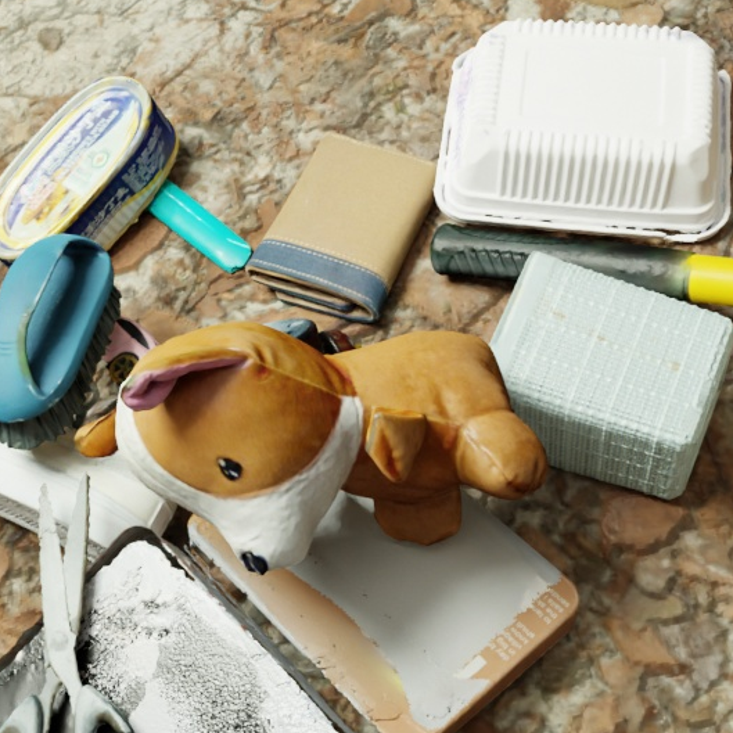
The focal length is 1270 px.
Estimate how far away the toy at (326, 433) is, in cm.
59.2
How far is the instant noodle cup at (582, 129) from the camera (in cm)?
76.2
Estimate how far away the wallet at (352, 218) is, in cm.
79.2
